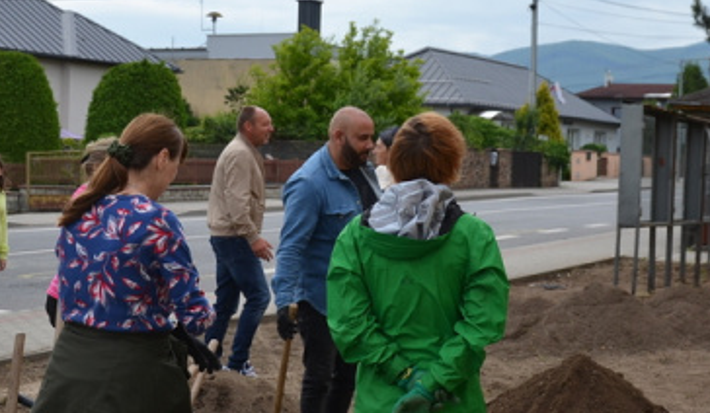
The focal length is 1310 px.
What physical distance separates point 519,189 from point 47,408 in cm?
5170

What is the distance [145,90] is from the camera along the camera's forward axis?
37196 mm

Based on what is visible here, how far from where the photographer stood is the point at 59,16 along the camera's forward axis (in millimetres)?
56618

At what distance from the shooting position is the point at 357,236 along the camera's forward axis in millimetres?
4100

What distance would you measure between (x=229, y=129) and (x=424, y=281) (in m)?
43.1

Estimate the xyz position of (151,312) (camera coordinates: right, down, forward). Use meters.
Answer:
(-0.63, 0.33, 4.04)

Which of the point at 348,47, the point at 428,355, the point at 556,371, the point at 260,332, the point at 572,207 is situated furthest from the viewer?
the point at 348,47

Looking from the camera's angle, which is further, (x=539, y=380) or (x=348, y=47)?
(x=348, y=47)

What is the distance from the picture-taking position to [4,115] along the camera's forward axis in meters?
35.1

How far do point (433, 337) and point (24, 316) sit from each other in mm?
9657

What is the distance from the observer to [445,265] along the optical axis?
13.1ft

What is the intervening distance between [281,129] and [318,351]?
4334cm

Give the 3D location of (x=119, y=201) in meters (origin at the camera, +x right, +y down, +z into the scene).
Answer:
(-0.73, -0.02, 4.11)

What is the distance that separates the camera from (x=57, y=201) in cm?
3211

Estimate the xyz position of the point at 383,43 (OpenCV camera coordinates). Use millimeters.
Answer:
(1132, -6498, 52076)

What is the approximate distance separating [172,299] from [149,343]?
153 mm

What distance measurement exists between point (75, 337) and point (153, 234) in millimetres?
394

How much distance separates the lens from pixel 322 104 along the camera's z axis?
50.2 m

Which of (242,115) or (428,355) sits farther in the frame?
(242,115)

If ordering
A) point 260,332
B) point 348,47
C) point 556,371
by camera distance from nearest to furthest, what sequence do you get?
point 556,371, point 260,332, point 348,47

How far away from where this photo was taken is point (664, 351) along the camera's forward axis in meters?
11.8

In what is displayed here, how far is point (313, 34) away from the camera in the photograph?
50.6 meters
